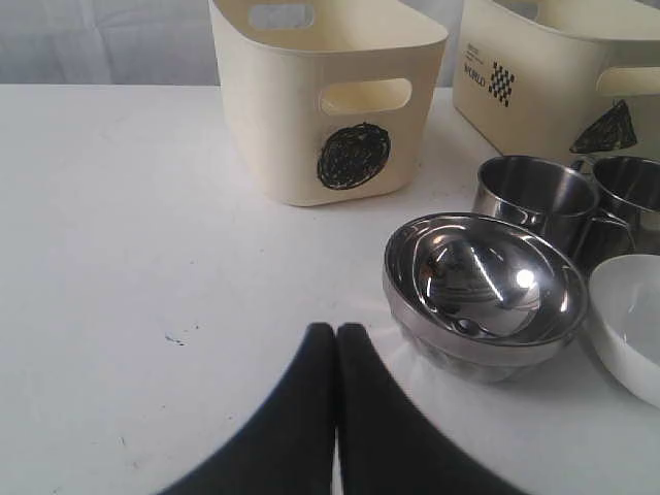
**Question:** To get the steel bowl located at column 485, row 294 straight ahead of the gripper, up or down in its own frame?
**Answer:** down

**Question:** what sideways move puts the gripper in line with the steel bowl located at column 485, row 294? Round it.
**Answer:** 9 cm right

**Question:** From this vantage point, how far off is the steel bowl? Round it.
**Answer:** 31 cm

